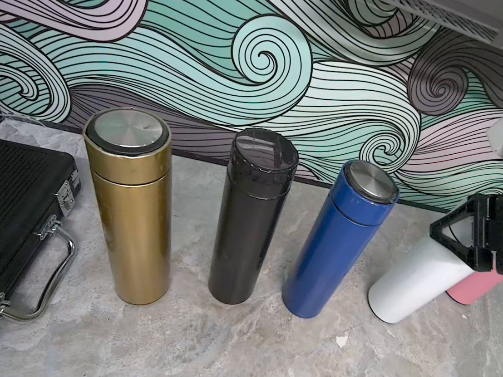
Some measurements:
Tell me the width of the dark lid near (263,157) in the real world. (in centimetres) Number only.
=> 5.9
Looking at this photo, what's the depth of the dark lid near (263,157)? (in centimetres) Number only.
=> 27.3
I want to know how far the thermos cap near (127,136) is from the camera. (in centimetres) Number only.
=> 24.1
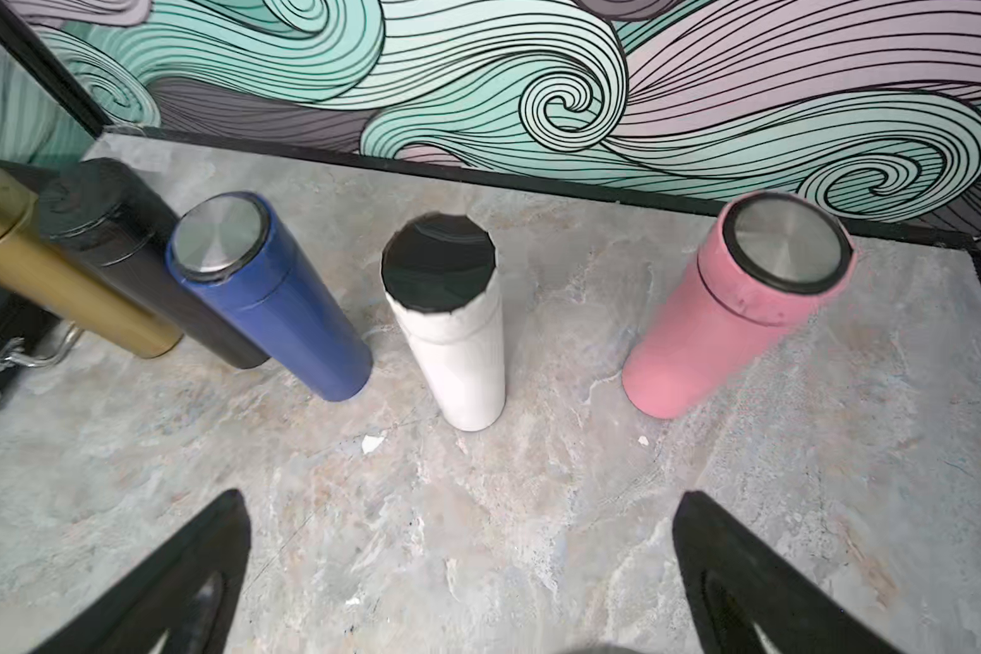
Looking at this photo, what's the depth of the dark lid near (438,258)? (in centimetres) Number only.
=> 21.9
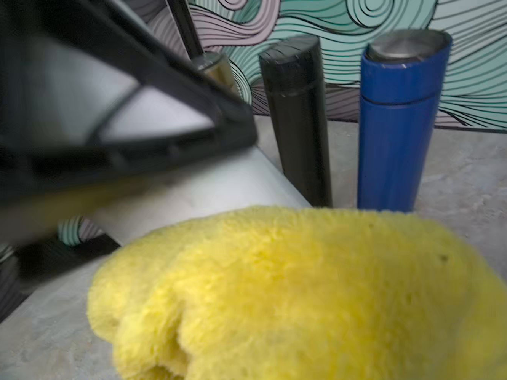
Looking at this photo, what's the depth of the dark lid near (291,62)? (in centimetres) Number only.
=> 24.1
